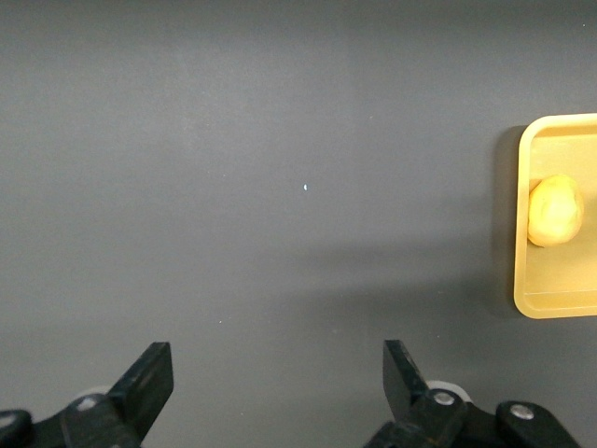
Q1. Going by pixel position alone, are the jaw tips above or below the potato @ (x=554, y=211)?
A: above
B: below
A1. B

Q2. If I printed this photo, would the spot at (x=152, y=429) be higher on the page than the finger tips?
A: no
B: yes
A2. A

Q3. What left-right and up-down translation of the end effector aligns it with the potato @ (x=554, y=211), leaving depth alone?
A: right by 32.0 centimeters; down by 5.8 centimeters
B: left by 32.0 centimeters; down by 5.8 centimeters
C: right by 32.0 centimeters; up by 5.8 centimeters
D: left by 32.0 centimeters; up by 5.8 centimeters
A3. C

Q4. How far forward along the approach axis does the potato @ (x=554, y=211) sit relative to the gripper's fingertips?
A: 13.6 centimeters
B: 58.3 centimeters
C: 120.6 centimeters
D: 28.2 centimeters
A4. D

